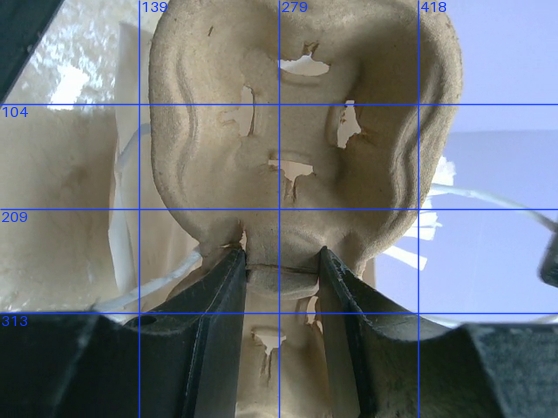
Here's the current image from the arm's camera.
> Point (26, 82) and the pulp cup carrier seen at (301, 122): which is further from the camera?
point (26, 82)
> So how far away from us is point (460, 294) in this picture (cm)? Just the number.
67.4
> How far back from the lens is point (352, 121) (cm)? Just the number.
15.2
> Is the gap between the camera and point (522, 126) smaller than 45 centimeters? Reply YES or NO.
NO
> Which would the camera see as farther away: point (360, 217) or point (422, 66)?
point (360, 217)
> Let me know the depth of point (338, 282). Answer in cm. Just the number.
10.1
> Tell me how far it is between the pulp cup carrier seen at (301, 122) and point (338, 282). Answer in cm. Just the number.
7.9
